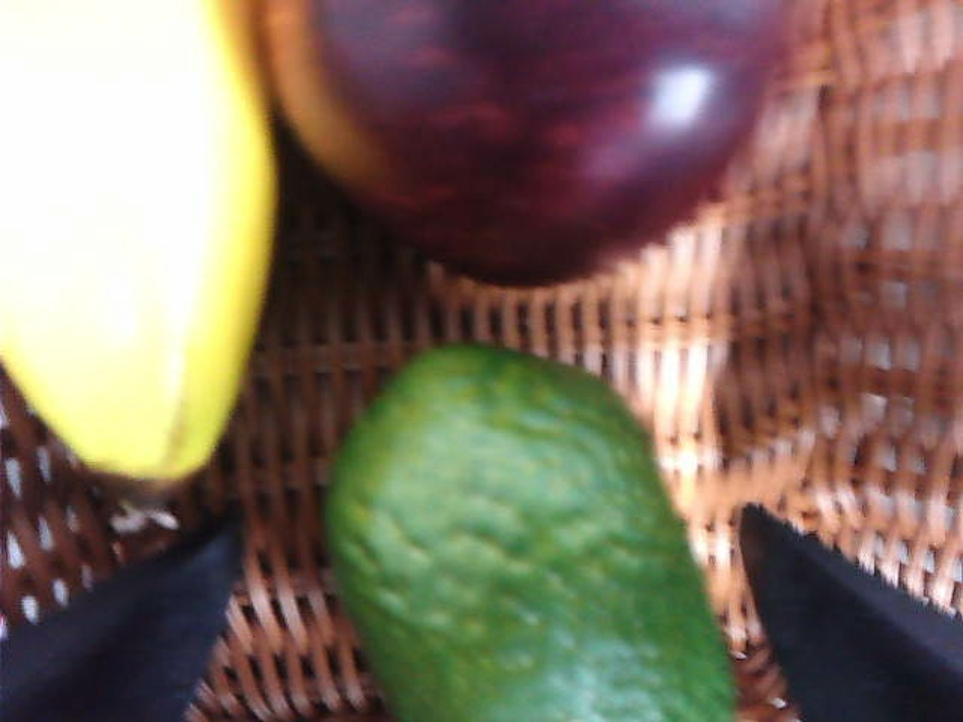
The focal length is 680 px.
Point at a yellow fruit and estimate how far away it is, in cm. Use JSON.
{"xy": [127, 227], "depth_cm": 8.7}
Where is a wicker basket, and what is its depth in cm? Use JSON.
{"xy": [783, 301], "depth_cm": 13.8}
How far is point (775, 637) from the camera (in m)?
0.108
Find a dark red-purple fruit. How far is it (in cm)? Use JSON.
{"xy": [528, 130], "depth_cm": 7.2}
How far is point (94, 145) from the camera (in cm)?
8.5
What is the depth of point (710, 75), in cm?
7.2
